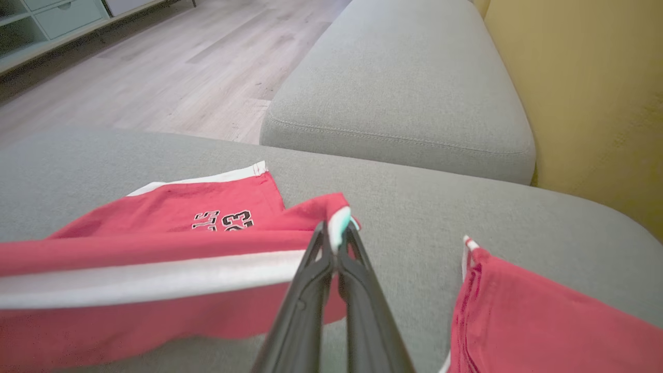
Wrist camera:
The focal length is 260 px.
In the actual world, the point at (436, 71) is how far from the garment at (156, 270)? Give it in cm. Leave out the unit.
64.6
What's the distance from my viewpoint to the point at (140, 87)? Give it in cm. Leave out the unit.
131.2
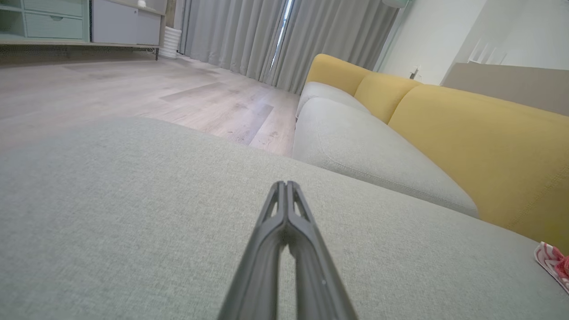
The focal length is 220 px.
In the actual world, the cabinet at (53, 21) is how far from the grey cushion at (108, 215)? Give it in cm. Leave out the unit.
197.0
What's the distance from my viewpoint to the cabinet at (53, 21)? Give it in cm. Leave out the unit.
133.2
